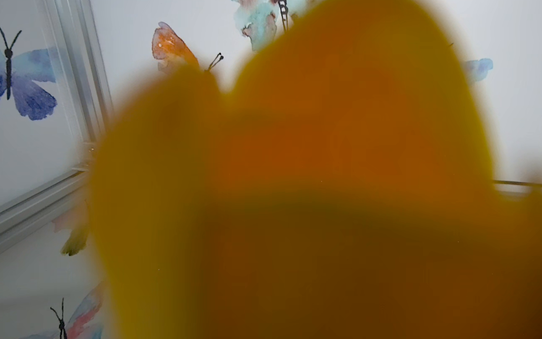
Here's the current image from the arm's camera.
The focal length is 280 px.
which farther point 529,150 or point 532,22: Point 529,150
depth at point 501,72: 31.0 centimetres
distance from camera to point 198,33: 38.3 centimetres
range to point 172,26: 38.8 centimetres
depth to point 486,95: 32.4 centimetres
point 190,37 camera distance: 38.8 centimetres
